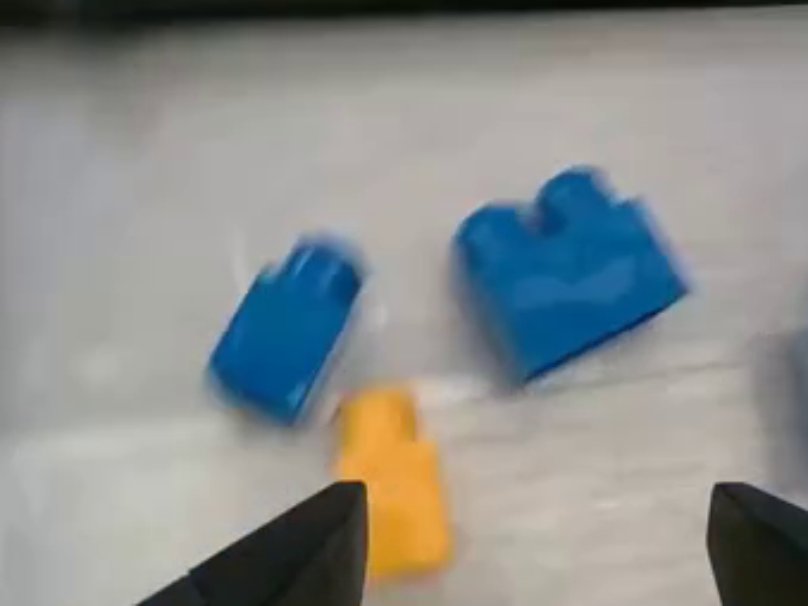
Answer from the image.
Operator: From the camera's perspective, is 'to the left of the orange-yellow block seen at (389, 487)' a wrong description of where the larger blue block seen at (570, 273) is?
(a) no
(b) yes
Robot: (b) yes
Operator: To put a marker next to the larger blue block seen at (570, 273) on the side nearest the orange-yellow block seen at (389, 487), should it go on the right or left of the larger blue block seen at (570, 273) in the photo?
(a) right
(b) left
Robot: (b) left
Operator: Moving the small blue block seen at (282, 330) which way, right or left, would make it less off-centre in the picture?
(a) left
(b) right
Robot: (b) right
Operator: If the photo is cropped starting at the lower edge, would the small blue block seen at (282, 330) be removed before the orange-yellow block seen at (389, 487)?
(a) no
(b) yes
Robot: (a) no
